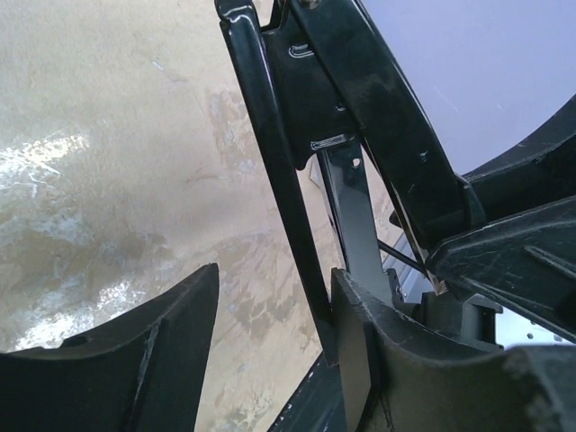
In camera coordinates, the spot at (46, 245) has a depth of 19.6 cm.
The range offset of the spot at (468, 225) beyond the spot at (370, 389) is 5.1 cm.
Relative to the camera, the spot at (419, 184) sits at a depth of 12.0 cm.
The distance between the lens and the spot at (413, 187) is 12.0 cm.
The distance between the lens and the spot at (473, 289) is 13.6 cm.
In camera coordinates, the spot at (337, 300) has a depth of 12.9 cm.
